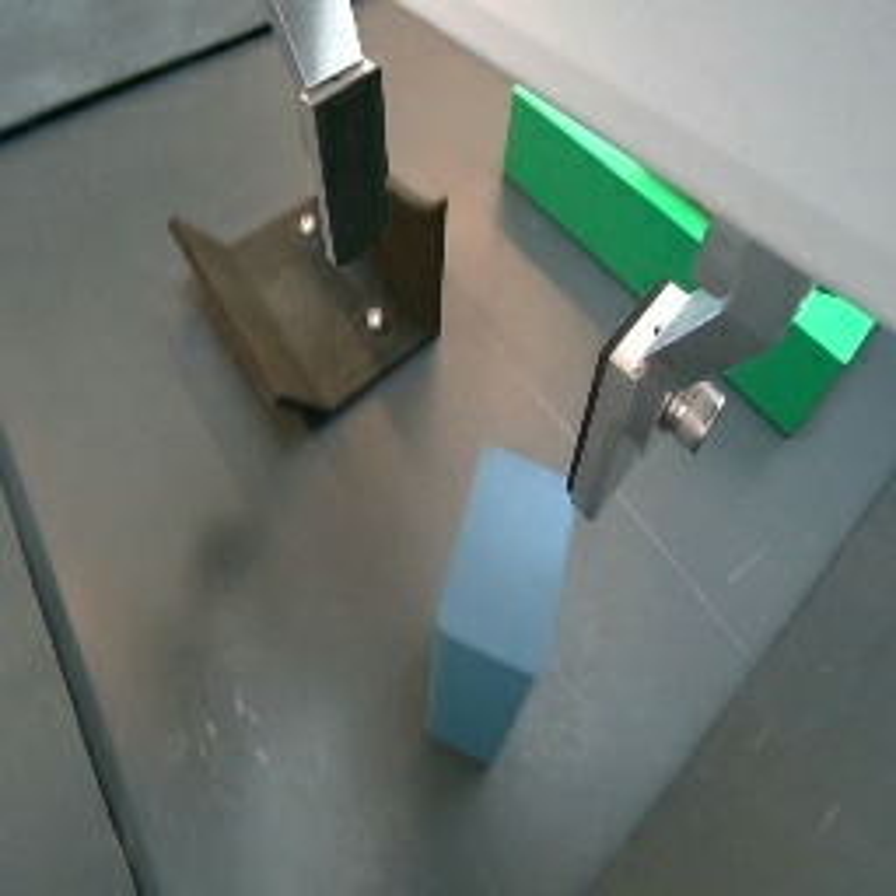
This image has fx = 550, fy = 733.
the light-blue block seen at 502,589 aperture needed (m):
0.033
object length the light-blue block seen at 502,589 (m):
0.104
